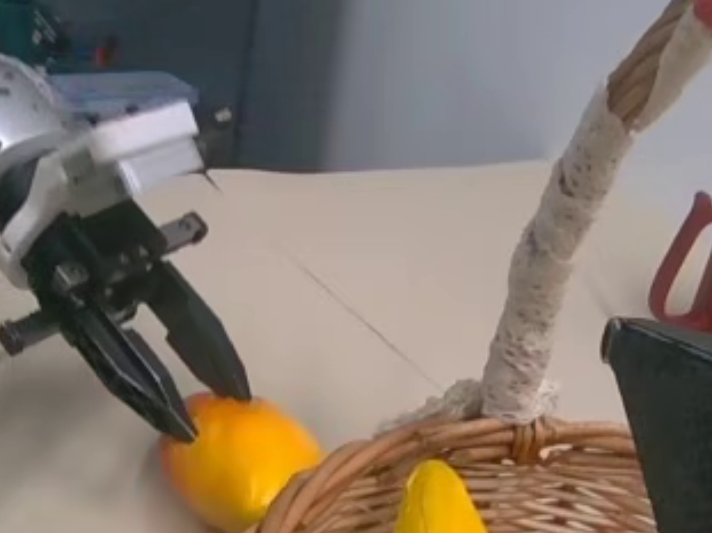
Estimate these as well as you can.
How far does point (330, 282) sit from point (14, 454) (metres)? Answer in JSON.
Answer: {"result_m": 0.269}
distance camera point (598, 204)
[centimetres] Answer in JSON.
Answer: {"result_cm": 25.9}
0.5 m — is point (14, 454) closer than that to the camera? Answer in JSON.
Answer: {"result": true}
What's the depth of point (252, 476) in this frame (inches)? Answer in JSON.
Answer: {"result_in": 13.2}
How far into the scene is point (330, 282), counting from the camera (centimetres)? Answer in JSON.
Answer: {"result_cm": 60.9}
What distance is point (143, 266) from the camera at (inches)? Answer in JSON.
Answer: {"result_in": 14.0}
